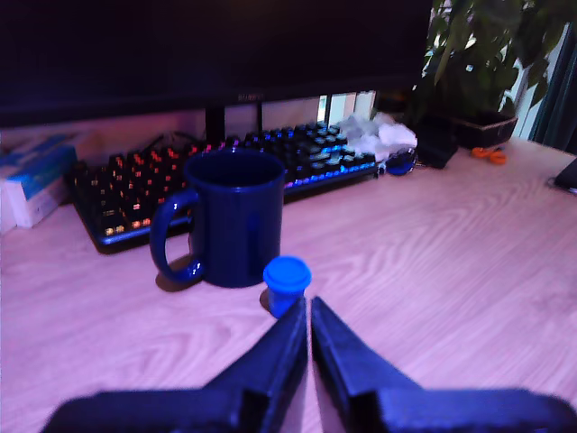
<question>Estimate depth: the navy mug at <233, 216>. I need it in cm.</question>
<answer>Roughly 30.9 centimetres from the viewpoint.</answer>
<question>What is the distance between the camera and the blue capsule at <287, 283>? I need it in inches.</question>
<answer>The blue capsule at <287, 283> sits about 11.7 inches away.</answer>
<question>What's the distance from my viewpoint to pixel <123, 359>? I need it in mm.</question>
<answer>Its depth is about 278 millimetres.</answer>
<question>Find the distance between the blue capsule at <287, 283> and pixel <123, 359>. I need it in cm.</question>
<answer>I'd say 12.2 centimetres.</answer>
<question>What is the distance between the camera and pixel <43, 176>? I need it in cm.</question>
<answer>40.5 centimetres.</answer>
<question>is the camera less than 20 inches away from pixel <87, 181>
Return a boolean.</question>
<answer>True</answer>
